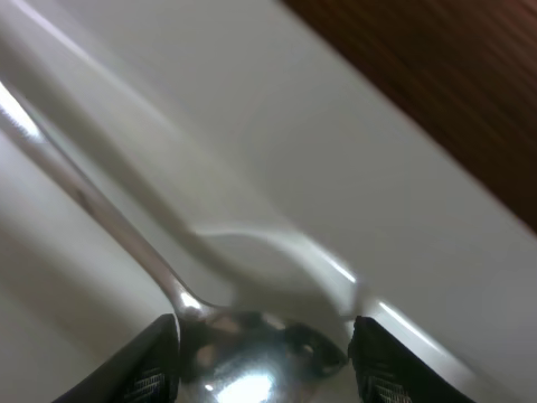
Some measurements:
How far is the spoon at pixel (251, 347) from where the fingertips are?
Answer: 11 millimeters, roughly.
